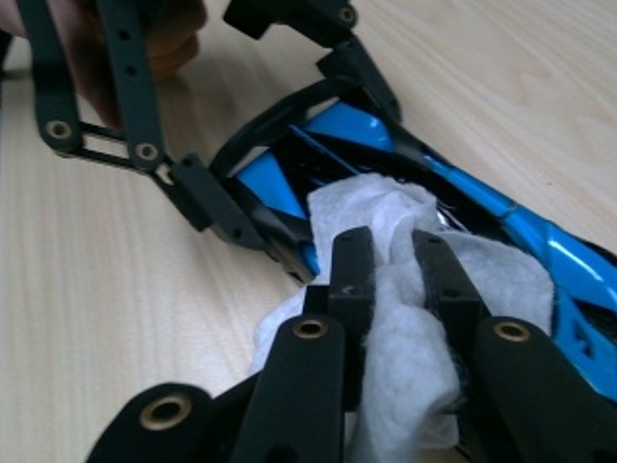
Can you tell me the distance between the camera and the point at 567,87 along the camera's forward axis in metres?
0.18

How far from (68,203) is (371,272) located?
0.559ft

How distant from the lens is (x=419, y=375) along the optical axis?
0.06 metres

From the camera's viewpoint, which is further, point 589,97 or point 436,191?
point 589,97

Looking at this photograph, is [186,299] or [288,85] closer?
[186,299]

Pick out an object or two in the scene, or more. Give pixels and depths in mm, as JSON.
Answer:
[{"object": "folded white wipe", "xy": [400, 319], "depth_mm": 69}]

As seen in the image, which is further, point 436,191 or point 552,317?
point 436,191

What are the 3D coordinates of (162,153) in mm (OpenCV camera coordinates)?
(-43, -23, 130)

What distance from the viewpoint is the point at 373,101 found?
0.522 ft

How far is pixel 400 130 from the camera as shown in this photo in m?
0.15

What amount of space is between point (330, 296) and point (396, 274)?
0.02m

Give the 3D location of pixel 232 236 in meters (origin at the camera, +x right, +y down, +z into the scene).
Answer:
(-0.025, 0.002, 0.141)

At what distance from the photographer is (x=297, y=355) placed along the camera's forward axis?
0.197ft

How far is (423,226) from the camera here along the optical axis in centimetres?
9.4

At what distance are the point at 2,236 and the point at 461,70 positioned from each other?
8.82 inches

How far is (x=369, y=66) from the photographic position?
163 millimetres

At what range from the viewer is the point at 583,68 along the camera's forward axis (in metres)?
0.19

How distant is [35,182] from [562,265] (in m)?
0.23
